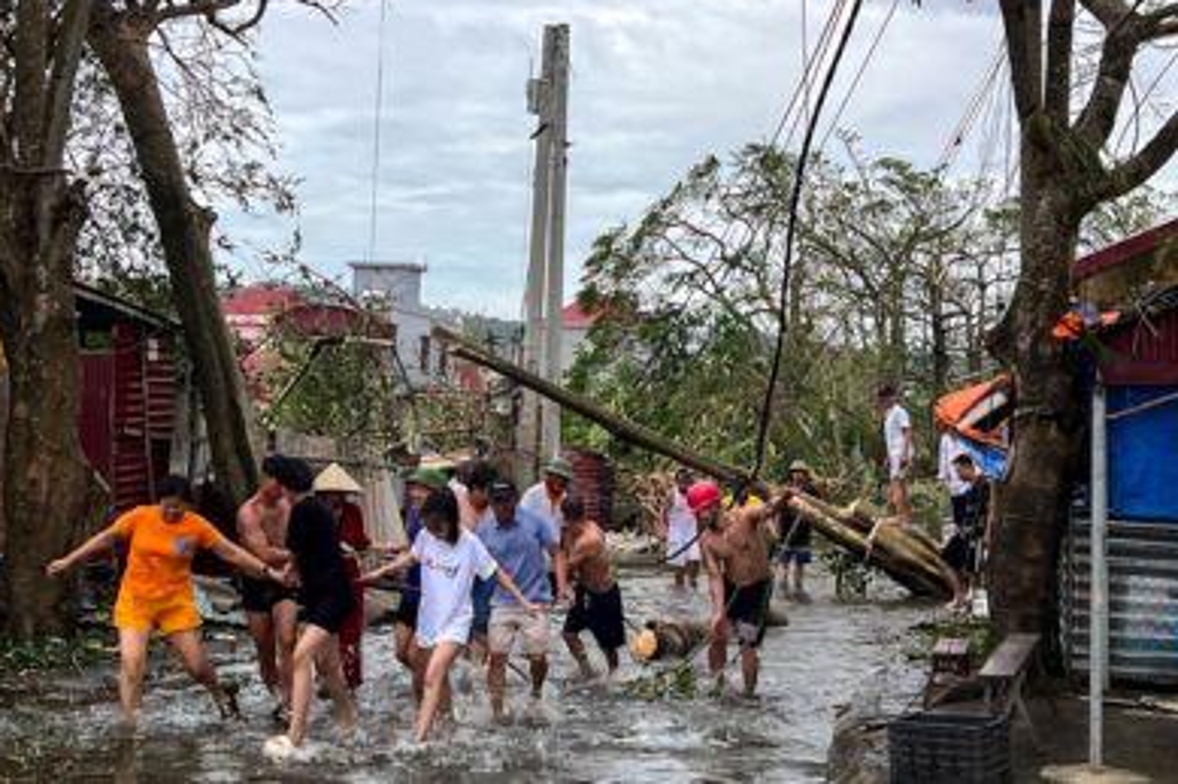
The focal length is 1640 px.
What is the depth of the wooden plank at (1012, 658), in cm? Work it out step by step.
Endpoints: (978, 675), (1039, 635)
True size ≈ 41.1 cm
Size in pixels = √((1039 − 978)² + (675 − 635)²) = 73 px
Depth = focal length × true size / size in pixels = 1640 × 41.1 / 73 = 923.3 cm
